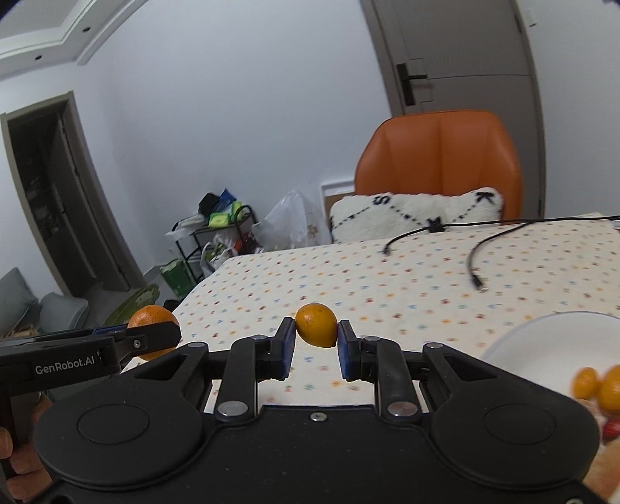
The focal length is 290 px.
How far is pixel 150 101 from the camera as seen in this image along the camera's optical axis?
65.64 inches

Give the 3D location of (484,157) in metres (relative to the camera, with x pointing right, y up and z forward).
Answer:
(0.417, 0.247, 0.611)

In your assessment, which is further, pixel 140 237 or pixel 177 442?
pixel 140 237

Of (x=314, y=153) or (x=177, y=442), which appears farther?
(x=314, y=153)

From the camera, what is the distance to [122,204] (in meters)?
2.210

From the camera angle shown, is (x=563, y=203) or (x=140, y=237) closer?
(x=563, y=203)

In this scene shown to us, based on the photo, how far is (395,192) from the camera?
0.794 metres

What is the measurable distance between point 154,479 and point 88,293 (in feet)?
12.989

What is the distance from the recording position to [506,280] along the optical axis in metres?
0.285

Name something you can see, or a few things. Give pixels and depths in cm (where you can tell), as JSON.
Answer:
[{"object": "white plate", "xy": [542, 333], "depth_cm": 17.2}, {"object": "black cable", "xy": [477, 281]}]

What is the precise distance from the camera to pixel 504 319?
0.783ft

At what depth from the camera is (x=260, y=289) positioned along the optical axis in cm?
42.0

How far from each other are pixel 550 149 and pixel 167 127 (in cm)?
246.2

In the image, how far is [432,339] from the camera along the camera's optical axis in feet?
0.823

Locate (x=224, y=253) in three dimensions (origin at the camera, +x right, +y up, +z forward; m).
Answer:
(-0.559, 0.015, 1.651)

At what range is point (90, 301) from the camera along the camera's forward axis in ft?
8.336

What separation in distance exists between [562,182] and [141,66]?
2827mm

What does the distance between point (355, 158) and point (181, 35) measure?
1485mm
